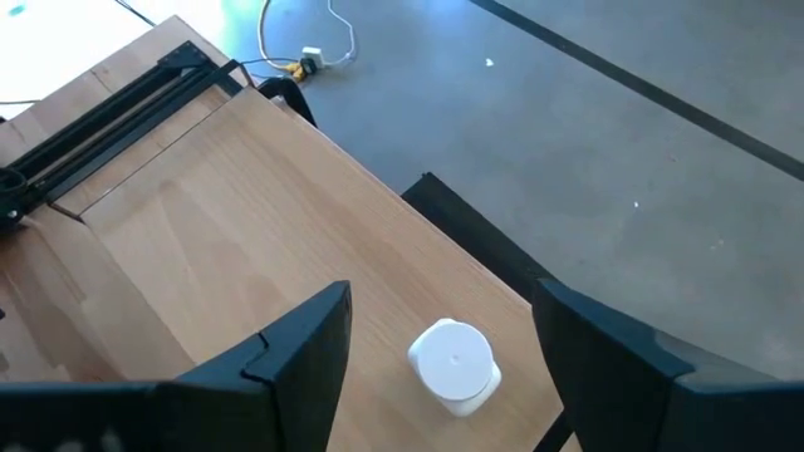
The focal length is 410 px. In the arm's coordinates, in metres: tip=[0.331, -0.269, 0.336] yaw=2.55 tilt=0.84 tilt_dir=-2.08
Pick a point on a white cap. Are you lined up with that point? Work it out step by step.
White cap: pixel (454, 359)
Where the gripper would land if lowered vertically: (450, 363)
Gap right in the image ≈ 0.001 m
Gap up in the image ≈ 0.002 m
Image right, in the arm's axes = (cos(yaw), sin(yaw)) = (cos(2.55), sin(2.55)) = (-0.830, 0.558)
Image up, in the arm's axes = (-sin(yaw), cos(yaw)) = (-0.558, -0.830)
Move = gap right × image right + gap up × image up = 0.001 × (-0.830, 0.558) + 0.002 × (-0.558, -0.830) = (-0.002, -0.001) m
Goal = tip + move = (0.331, -0.269) + (-0.002, -0.001) = (0.329, -0.270) m
Length of the move = √((-0.002)² + (-0.001)²) = 0.002 m
Lined up (within 0.02 m)? 0.002 < 0.02, so yes
